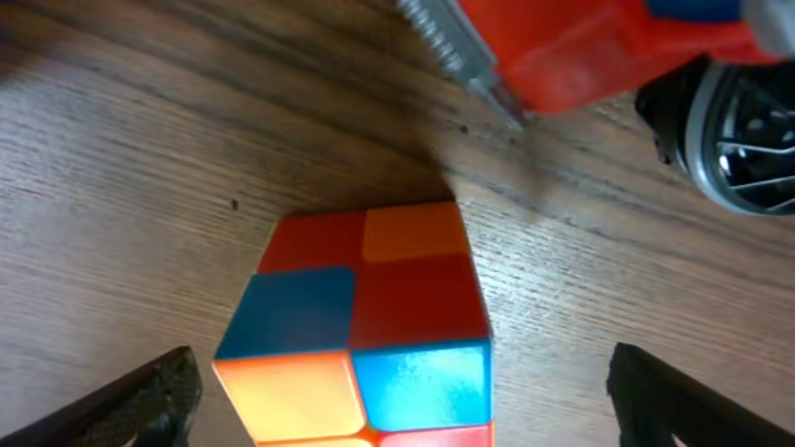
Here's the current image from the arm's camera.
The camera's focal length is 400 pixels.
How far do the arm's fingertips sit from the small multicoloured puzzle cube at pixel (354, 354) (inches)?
1.2 inches.

